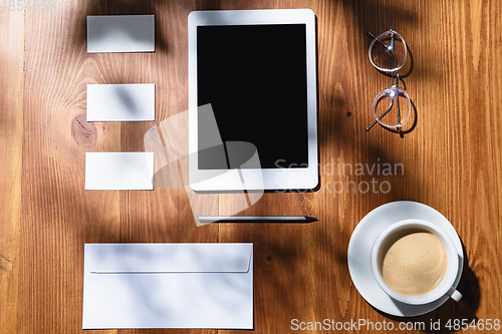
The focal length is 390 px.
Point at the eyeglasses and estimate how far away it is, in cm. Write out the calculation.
Location: (394, 95)
Edge pixels: (391, 27), (393, 128)
Size in the image = √((393 − 391)² + (128 − 27)²) = 101 px
Physical size ≈ 13.5 cm
Distance = focal length × physical size ÷ size in the image = 390 × 13.5 ÷ 101 = 52.1 cm
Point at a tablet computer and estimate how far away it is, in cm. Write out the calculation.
Location: (252, 99)
Edge pixels: (252, 11), (252, 190)
Size in the image = 190 − 11 = 179 px
Physical size ≈ 23.4 cm
Distance = focal length × physical size ÷ size in the image = 390 × 23.4 ÷ 179 = 51.0 cm
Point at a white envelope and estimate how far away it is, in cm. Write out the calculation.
Location: (169, 286)
Edge pixels: (84, 286), (251, 286)
Size in the image = 251 − 84 = 167 px
Physical size ≈ 21.8 cm
Distance = focal length × physical size ÷ size in the image = 390 × 21.8 ÷ 167 = 50.9 cm
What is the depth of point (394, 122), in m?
0.520
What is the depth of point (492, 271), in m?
0.513
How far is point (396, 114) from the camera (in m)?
0.518
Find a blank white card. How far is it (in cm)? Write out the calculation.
Location: (119, 171)
Edge pixels: (85, 172), (153, 171)
Size in the image = √((153 − 85)² + (172 − 171)²) = 68 px
Physical size ≈ 9.0 cm
Distance = focal length × physical size ÷ size in the image = 390 × 9.0 ÷ 68 = 51.6 cm
